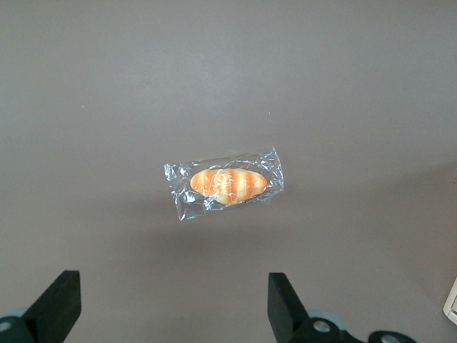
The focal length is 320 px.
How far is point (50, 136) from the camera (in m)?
0.570
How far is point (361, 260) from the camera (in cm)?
57.8
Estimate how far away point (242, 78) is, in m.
0.549
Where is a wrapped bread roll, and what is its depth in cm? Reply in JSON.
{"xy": [227, 185], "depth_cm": 55.0}
